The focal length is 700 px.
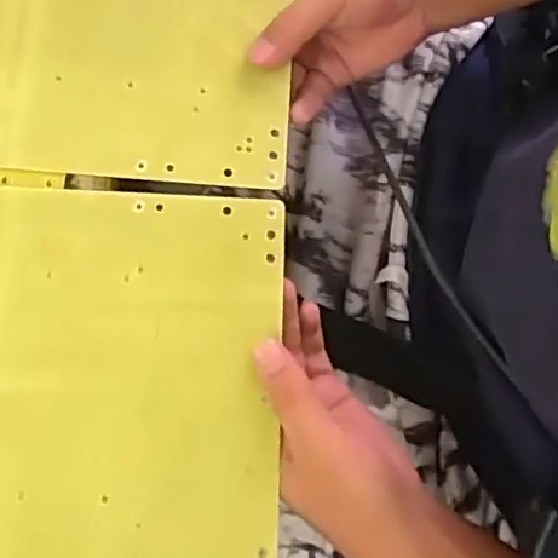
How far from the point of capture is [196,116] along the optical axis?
0.36m

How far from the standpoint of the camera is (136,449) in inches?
14.26

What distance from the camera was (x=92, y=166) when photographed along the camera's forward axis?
0.36 meters

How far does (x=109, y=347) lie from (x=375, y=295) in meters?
0.18

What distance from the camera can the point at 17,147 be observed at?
0.35 m

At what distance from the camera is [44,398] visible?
0.35 m

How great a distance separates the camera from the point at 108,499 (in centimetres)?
35.7

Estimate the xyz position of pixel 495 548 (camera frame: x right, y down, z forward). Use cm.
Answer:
(10.2, 12.4, 38.6)

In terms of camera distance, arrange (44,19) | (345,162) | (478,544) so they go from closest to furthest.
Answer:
(44,19)
(478,544)
(345,162)

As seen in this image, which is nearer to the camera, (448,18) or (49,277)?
(49,277)

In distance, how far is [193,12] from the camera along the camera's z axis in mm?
361

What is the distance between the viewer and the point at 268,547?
1.194ft

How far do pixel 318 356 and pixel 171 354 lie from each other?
0.09 meters

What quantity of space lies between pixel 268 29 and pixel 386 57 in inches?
3.16

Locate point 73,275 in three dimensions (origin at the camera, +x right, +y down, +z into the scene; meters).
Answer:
(-0.104, -0.003, 0.356)

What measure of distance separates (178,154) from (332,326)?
0.16m

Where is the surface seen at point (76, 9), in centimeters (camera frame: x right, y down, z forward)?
(-10.8, -14.3, 34.9)

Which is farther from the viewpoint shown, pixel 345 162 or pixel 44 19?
pixel 345 162

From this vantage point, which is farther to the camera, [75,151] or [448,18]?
[448,18]

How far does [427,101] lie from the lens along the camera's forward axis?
0.45 metres

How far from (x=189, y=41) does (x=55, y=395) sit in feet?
0.63

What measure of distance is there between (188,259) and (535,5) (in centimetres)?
24.7

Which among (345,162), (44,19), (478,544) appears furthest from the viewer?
(345,162)
